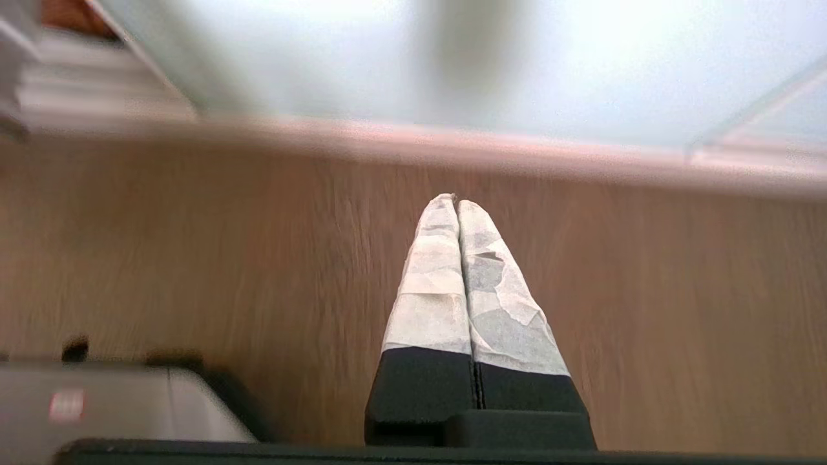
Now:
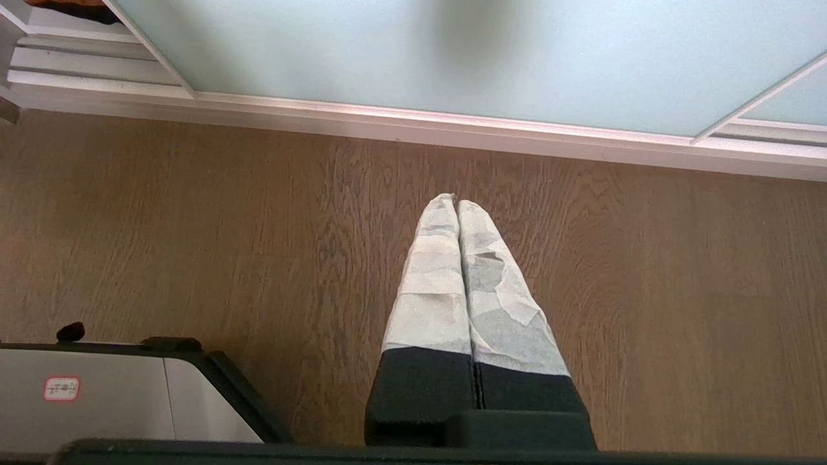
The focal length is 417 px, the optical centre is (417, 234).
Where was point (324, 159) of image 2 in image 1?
[325, 174]
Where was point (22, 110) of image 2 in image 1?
[30, 129]
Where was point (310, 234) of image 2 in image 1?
[311, 248]
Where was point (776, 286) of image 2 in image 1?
[773, 297]
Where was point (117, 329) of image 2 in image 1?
[120, 343]
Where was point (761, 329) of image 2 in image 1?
[759, 339]
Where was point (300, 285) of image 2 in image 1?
[301, 298]
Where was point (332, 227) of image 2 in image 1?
[333, 241]
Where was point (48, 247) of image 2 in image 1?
[52, 262]
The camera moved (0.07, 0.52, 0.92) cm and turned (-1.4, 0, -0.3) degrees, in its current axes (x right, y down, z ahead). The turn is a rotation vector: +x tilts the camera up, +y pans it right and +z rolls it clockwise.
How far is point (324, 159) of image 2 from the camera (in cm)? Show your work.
Same point in image 1: (325, 174)
Lens distortion: small
Corrected for the turn = (325, 174) rotated by (1.4, 0, 0.3) degrees = (325, 163)
Disparity in y = 163 - 159 = 4 px, too small to triangulate
Estimated depth ≈ 71.4 cm
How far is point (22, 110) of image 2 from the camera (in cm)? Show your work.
Same point in image 1: (30, 129)
Lens distortion: small
Corrected for the turn = (30, 129) rotated by (1.4, 0, 0.3) degrees = (28, 116)
Disparity in x = 28 - 22 = 6 px, too small to triangulate
Estimated depth ≈ 71.5 cm
